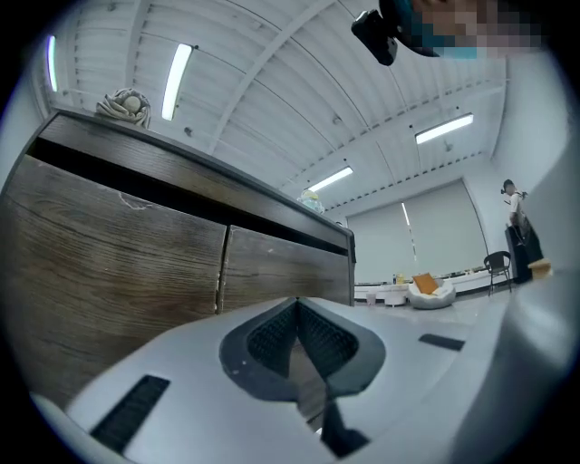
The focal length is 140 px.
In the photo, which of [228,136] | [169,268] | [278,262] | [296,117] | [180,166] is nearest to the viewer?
[169,268]

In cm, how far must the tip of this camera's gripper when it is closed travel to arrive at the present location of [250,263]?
11.3

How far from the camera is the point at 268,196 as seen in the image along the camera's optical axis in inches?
9.63

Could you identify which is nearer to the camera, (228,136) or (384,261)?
(228,136)

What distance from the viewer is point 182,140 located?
1990 mm

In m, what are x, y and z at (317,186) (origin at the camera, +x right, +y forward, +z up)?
(0.543, 2.895, 0.987)

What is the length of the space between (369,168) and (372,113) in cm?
129.0

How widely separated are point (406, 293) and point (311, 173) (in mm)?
3166

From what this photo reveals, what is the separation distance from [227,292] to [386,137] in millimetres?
3055

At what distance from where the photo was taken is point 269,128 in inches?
78.16

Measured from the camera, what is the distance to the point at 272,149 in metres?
2.432

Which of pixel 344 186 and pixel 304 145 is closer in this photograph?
pixel 304 145

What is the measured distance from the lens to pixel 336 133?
6.630 ft

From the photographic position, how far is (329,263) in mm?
337

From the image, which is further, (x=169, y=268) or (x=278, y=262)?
(x=278, y=262)

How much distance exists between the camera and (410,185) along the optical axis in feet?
9.229

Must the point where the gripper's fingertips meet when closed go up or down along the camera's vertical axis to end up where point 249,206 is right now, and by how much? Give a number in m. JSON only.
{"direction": "up", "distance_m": 0.094}

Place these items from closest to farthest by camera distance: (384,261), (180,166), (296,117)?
(180,166) → (296,117) → (384,261)

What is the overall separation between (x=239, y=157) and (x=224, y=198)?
3007 millimetres

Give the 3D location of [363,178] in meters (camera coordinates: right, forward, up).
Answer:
(1.753, 3.052, 1.293)

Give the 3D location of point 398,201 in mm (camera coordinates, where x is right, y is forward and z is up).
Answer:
(2858, 3148, 805)

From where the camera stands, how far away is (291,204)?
0.921 feet

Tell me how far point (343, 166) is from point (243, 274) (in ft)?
10.428

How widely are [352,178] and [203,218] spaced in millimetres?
3530

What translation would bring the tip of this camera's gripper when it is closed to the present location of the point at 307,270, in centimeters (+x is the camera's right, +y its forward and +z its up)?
(2.3, 16.9, -2.9)

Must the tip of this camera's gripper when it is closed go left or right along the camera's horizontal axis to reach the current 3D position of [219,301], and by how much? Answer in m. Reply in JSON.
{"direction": "left", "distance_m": 0.103}

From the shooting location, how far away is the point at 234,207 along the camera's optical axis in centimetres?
19.4
